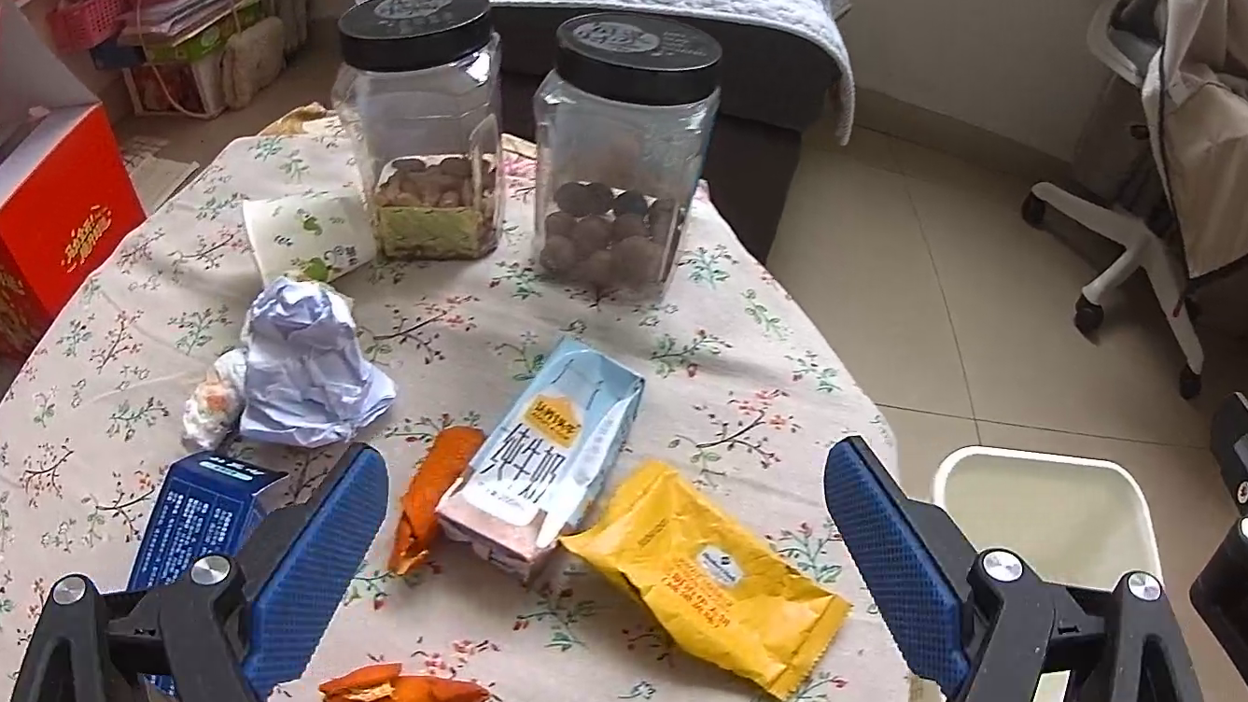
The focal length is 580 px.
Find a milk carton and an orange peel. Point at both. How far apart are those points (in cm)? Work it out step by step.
Milk carton: pixel (544, 455), depth: about 26.7 cm
Orange peel: pixel (430, 495), depth: about 24.9 cm
Offset in the image plane: about 5.5 cm
Depth offset = 26.7 - 24.9 = 1.8 cm
Total distance = sqrt(offset in the image plane^2 + depth offset^2) = sqrt(5.5^2 + 1.8^2) = 5.8 cm
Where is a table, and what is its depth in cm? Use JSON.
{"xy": [749, 329], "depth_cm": 37.8}
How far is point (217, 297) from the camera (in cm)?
34.2
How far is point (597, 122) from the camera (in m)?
0.29
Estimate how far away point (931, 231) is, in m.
0.92
